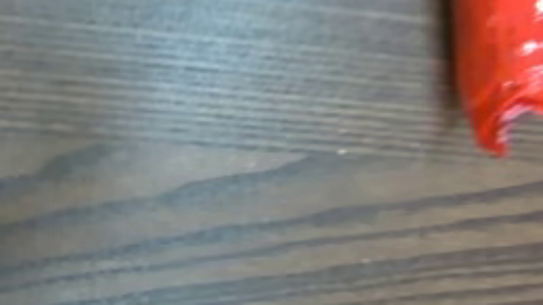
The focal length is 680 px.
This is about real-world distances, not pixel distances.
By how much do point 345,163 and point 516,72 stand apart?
0.060 metres

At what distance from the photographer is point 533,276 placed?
10.63 inches

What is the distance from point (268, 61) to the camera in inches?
9.42

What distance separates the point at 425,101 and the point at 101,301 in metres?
0.134

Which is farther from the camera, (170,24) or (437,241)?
(437,241)

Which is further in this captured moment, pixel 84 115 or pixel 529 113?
pixel 529 113

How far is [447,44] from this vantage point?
0.255 meters

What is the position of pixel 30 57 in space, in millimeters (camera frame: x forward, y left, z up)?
(219, 80, 32)

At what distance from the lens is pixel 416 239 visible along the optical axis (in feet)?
0.844

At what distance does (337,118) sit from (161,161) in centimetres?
6.3

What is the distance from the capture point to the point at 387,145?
252mm

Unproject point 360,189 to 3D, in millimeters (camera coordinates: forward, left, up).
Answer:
(250, -30, -14)

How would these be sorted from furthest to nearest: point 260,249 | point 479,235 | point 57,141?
point 479,235
point 260,249
point 57,141

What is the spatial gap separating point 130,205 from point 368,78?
9.4cm

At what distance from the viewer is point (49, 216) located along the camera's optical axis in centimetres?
22.3

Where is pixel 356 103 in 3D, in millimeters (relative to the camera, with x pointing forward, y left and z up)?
(248, -28, 17)

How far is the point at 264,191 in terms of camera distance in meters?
0.242

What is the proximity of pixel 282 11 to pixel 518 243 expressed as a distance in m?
0.123

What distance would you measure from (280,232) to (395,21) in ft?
0.272

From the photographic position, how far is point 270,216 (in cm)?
24.3

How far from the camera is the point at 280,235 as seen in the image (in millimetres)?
244

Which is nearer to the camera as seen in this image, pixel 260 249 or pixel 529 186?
pixel 260 249

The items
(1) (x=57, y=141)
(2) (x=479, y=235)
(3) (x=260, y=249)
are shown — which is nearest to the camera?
(1) (x=57, y=141)
